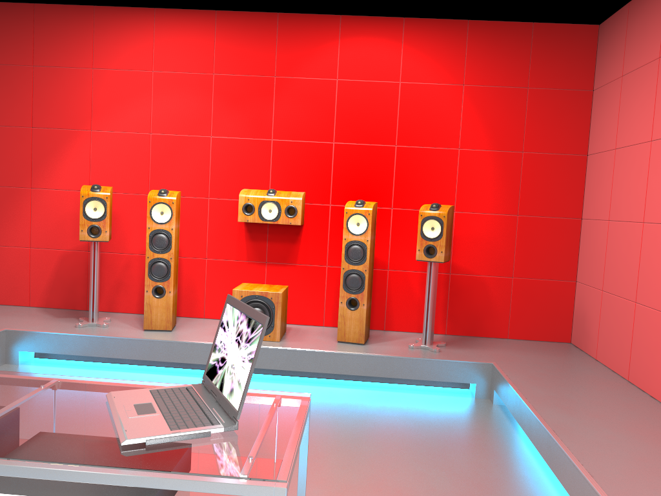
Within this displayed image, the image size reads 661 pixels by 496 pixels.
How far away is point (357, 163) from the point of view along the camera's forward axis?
181 inches

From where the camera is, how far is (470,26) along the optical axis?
4473 millimetres

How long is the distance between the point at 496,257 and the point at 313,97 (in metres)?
1.95

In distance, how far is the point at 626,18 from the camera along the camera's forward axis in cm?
395

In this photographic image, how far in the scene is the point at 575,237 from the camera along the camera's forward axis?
14.9 ft

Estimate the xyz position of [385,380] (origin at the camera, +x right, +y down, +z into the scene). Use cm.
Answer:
(39, 95, 412)

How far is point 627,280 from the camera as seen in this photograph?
370 centimetres

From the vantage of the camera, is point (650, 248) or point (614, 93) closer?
point (650, 248)

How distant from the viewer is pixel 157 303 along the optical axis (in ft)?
13.8

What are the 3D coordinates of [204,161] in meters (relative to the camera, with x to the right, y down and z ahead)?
(-1.02, -0.70, 4.67)

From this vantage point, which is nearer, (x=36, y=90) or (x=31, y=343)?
(x=31, y=343)

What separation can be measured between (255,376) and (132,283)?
145 cm

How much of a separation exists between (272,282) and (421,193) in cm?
141

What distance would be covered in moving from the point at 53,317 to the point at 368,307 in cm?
248

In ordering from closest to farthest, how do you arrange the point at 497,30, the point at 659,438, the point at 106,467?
1. the point at 106,467
2. the point at 659,438
3. the point at 497,30

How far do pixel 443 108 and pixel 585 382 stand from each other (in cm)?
228

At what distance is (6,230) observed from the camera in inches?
189

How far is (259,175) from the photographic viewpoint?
4.65 m

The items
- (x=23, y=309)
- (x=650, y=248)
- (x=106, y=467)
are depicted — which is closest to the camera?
(x=106, y=467)

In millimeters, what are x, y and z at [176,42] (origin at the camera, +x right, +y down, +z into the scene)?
(-1240, -1656, 4612)

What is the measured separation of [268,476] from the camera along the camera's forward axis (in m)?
1.19

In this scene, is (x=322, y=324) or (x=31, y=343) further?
(x=322, y=324)

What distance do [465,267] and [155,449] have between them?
3.65 meters
